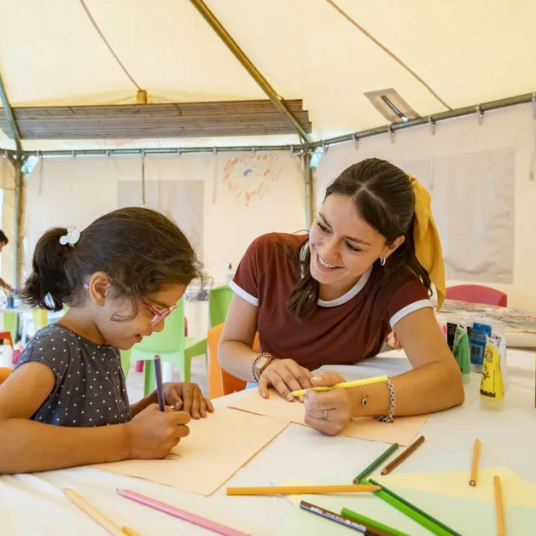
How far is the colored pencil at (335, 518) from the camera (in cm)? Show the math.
Edge pixels: (300, 501), (380, 535)
Physical span across the line of sight ≈ 10.1 cm
Span in the image = √((380 − 300)² + (535 − 501)²) = 87 px
Focal length ≈ 530 px
Depth = focal length × physical span / span in the image = 530 × 10.1 / 87 = 61.5 cm
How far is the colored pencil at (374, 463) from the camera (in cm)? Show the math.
Edge pixels: (353, 483), (398, 444)
Physical span across the line of sight ≈ 8.8 cm
Span in the image = √((398 − 353)² + (483 − 444)²) = 60 px
Depth = focal length × physical span / span in the image = 530 × 8.8 / 60 = 77.7 cm
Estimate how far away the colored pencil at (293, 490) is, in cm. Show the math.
Edge pixels: (225, 491), (380, 488)
Physical span across the line of sight ≈ 19.8 cm
Span in the image = √((380 − 225)² + (491 − 488)²) = 155 px
Depth = focal length × physical span / span in the image = 530 × 19.8 / 155 = 67.7 cm
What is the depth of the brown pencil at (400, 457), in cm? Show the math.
Edge pixels: (380, 474), (424, 437)
Physical span across the line of sight ≈ 9.0 cm
Span in the image = √((424 − 380)² + (474 − 437)²) = 57 px
Depth = focal length × physical span / span in the image = 530 × 9.0 / 57 = 83.7 cm
